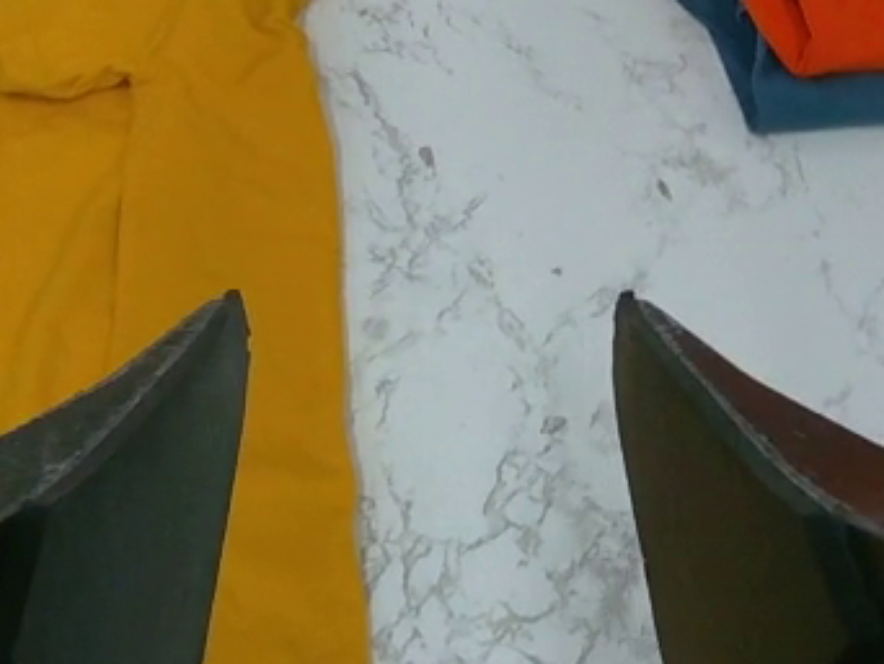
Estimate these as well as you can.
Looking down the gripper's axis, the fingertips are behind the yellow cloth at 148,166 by 0.26 metres.
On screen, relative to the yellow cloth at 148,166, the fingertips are lower.
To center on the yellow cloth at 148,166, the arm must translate left.
